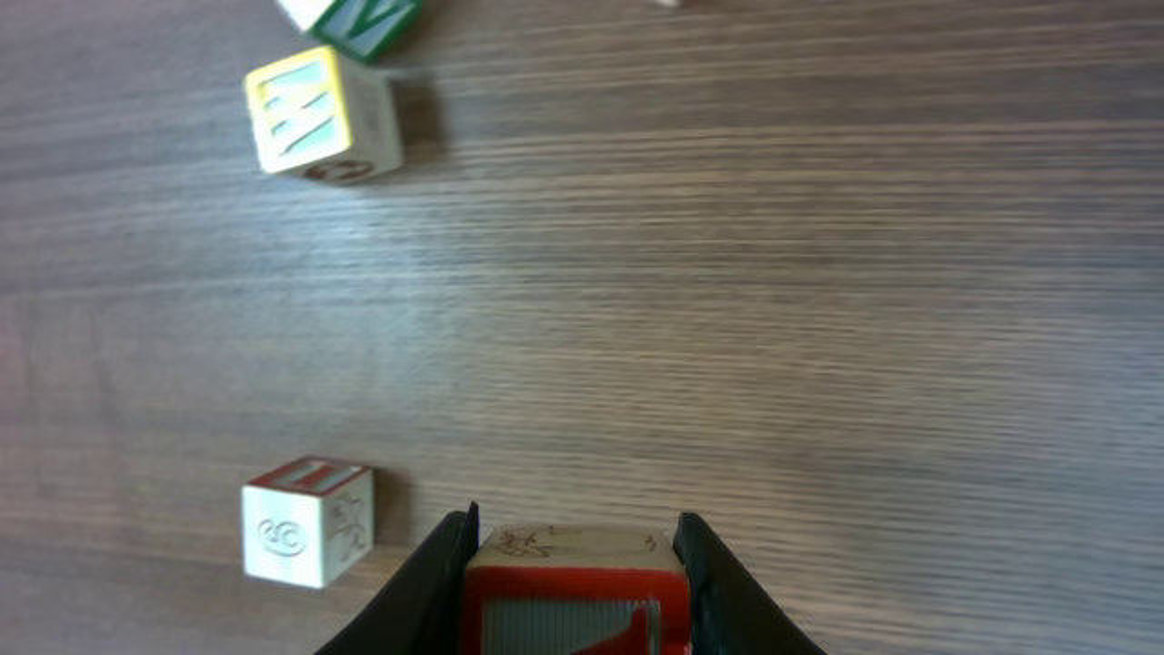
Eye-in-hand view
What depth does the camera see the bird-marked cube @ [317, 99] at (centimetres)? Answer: Its depth is about 16.7 cm.
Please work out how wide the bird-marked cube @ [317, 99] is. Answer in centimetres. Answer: roughly 4.2 cm
